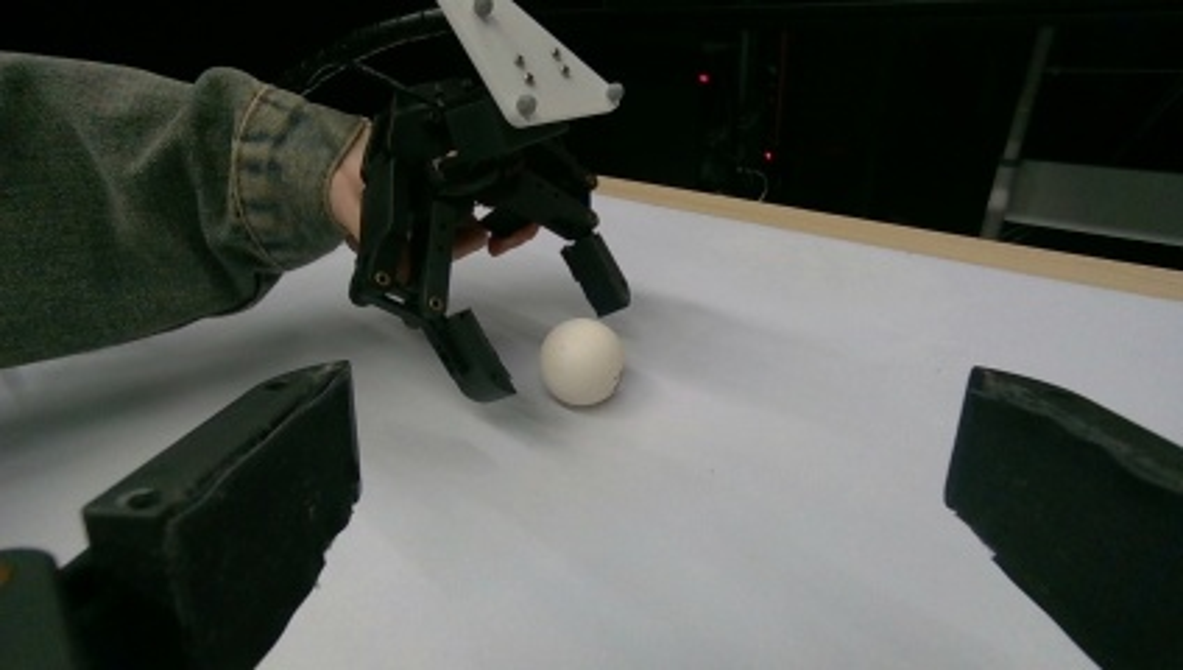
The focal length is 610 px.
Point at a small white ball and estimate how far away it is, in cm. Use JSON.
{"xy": [581, 361], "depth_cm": 26.5}
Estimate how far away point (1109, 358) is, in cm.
28.6
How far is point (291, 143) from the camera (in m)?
0.276
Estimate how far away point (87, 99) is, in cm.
25.6
